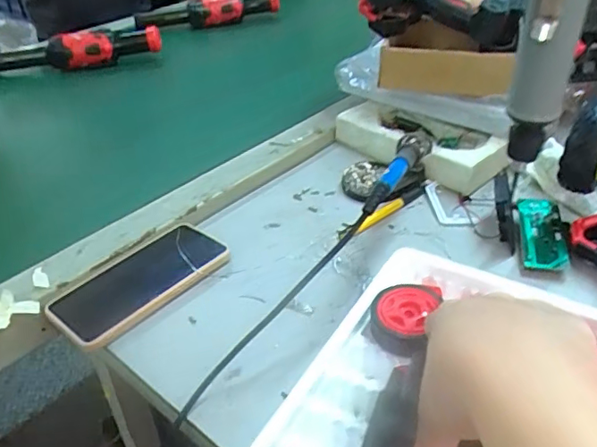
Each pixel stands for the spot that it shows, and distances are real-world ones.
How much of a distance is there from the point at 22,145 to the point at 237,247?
0.698 meters

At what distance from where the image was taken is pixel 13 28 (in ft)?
7.746

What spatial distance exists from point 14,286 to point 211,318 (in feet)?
0.590

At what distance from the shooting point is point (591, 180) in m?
0.508

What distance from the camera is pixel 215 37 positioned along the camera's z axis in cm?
104.5

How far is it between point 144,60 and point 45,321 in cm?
61.5

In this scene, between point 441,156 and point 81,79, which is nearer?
point 441,156

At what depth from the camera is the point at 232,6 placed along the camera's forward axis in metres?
1.115

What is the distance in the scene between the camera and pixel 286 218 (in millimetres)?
588

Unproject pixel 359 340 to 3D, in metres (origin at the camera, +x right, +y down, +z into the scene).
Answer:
(0.046, 0.089, 0.412)

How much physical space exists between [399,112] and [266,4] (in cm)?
56.0

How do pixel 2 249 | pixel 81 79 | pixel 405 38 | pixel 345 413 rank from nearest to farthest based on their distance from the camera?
pixel 345 413 → pixel 405 38 → pixel 2 249 → pixel 81 79

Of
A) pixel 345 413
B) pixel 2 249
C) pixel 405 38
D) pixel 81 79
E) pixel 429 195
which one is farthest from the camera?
pixel 81 79

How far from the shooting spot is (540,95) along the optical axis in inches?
13.54

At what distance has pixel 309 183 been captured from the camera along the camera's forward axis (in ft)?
2.106

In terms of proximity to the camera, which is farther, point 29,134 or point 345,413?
point 29,134

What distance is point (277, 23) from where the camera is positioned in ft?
3.607

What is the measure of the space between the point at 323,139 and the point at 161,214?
0.810 ft

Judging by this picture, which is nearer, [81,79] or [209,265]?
[209,265]

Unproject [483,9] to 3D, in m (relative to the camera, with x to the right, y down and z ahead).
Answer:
(0.197, -0.228, 0.578)

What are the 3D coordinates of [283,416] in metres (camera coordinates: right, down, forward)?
(-0.010, 0.126, 0.355)

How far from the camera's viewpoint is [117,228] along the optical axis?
558mm

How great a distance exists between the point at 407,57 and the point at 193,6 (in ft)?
1.913
